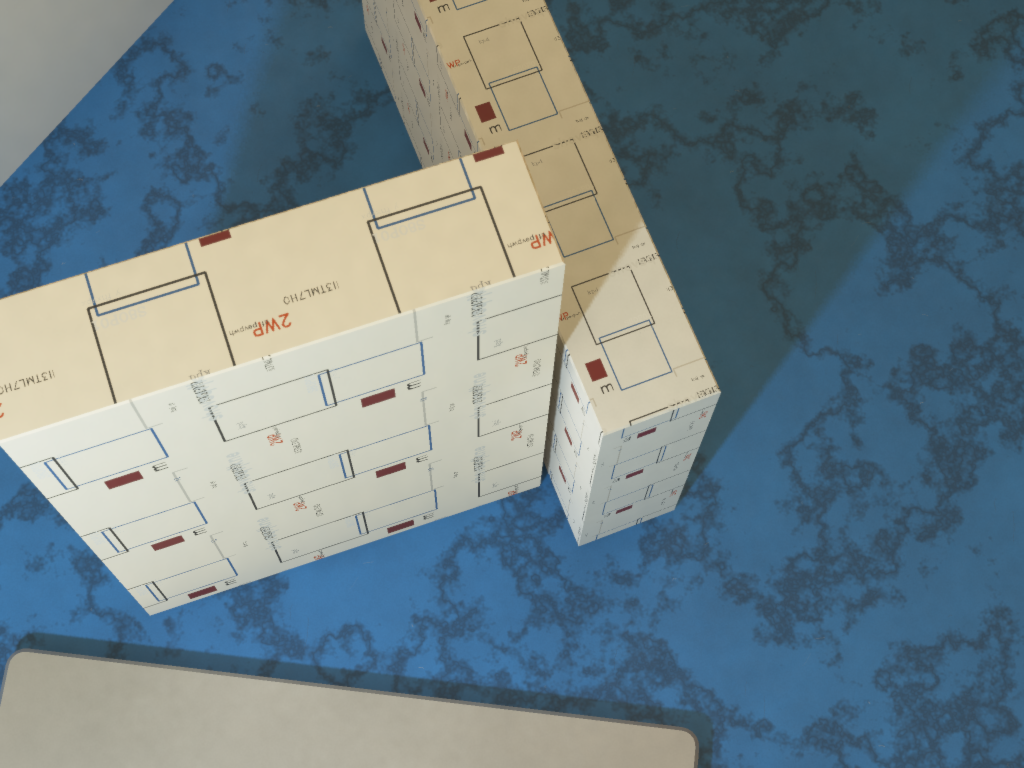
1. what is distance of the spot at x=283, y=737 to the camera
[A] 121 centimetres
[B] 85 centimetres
[B] 85 centimetres
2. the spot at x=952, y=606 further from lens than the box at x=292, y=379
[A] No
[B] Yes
[B] Yes
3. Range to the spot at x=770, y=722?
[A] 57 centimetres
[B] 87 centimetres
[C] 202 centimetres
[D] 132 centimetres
[B] 87 centimetres
